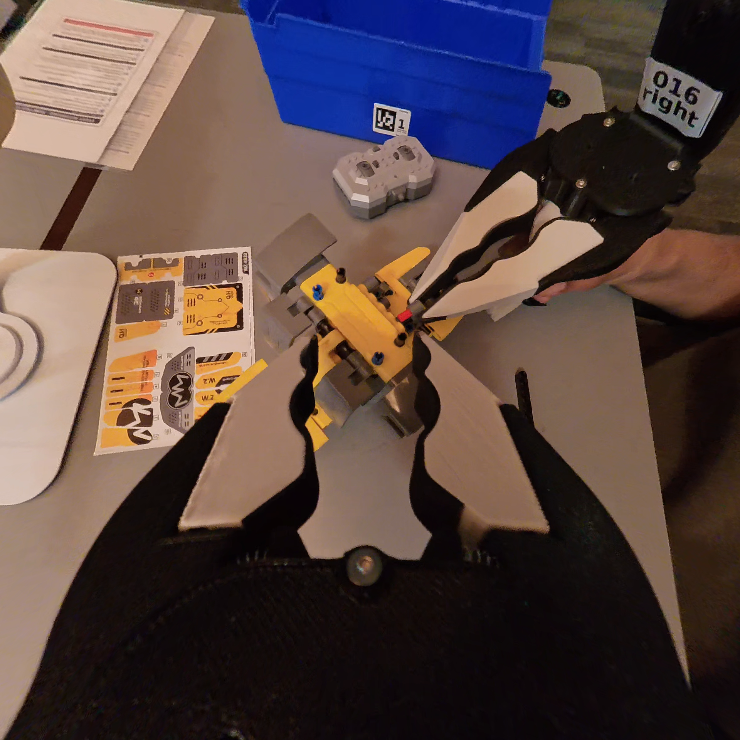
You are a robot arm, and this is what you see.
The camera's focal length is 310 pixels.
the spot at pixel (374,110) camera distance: 0.332 m
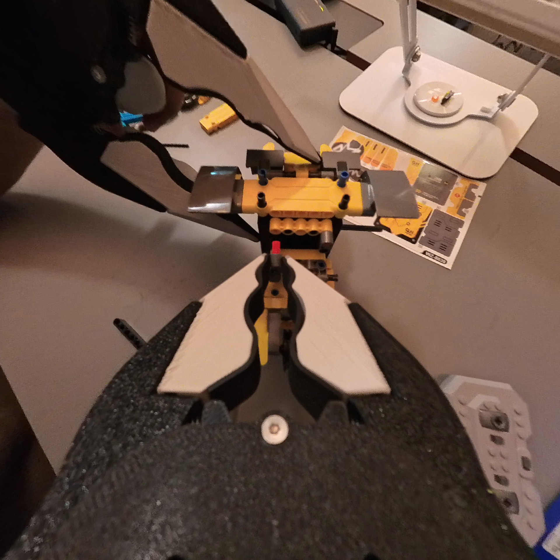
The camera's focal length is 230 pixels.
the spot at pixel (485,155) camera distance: 0.291 m
